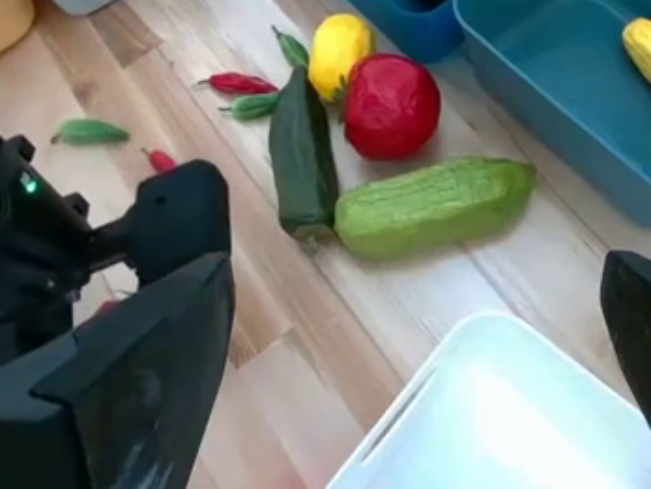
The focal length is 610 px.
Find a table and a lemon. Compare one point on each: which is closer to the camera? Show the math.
Table: at (225, 15), depth ~ 50.4 cm
Lemon: at (341, 49), depth ~ 41.4 cm
Compare the depths: 41.4 < 50.4
Closer: lemon
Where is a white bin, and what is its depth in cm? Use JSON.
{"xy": [507, 418], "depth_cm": 34.0}
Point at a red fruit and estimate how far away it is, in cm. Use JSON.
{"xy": [393, 105], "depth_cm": 37.4}
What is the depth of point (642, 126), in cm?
40.0
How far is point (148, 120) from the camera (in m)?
0.471
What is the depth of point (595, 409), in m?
0.331
